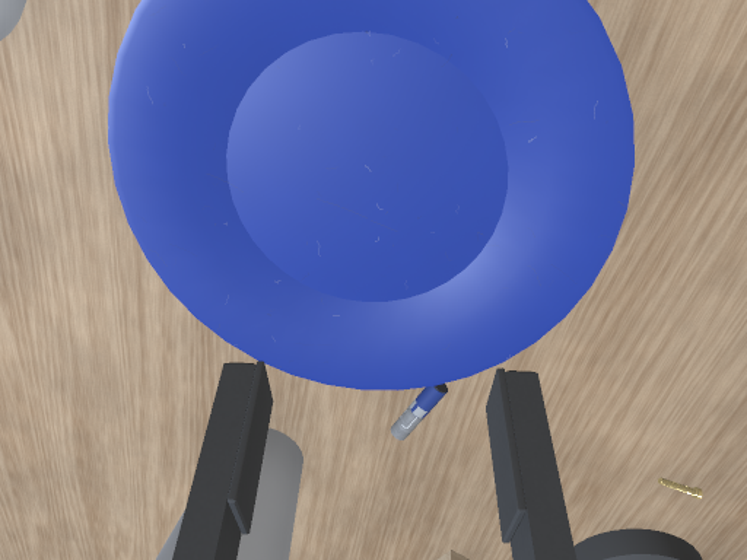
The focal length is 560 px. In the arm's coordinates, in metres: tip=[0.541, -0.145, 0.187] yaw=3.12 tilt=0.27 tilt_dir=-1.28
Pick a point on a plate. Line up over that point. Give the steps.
Plate: pixel (372, 175)
Where the gripper would land: (412, 171)
Offset right in the image ≈ -0.017 m
Offset up in the image ≈ -0.003 m
Image right, in the arm's axes = (cos(yaw), sin(yaw)) = (cos(3.12), sin(3.12)) = (-1.000, 0.022)
Image up, in the arm's axes = (-sin(yaw), cos(yaw)) = (-0.022, -1.000)
Move = offset right × image right + offset up × image up = -0.017 × (-1.000, 0.022) + (-0.003) × (-0.022, -1.000) = (0.017, 0.003) m
Goal = tip + move = (0.541, -0.145) + (0.017, 0.003) = (0.558, -0.142) m
Distance to move = √(0.017² + 0.003²) = 0.017 m
Lined up to begin with (within 0.02 m)? 0.017 < 0.02, so yes
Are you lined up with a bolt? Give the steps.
Bolt: pixel (682, 487)
Where the gripper would land: (412, 171)
Offset right in the image ≈ 0.163 m
Offset up in the image ≈ -0.180 m
Image right, in the arm's axes = (cos(yaw), sin(yaw)) = (cos(3.12), sin(3.12)) = (-1.000, 0.022)
Image up, in the arm's axes = (-sin(yaw), cos(yaw)) = (-0.022, -1.000)
Move = offset right × image right + offset up × image up = 0.163 × (-1.000, 0.022) + (-0.180) × (-0.022, -1.000) = (-0.159, 0.184) m
Goal = tip + move = (0.541, -0.145) + (-0.159, 0.184) = (0.382, 0.039) m
Distance to move = √((-0.159)² + 0.184²) = 0.243 m
Lined up (within 0.02 m)? 0.243 ≥ 0.02, so no
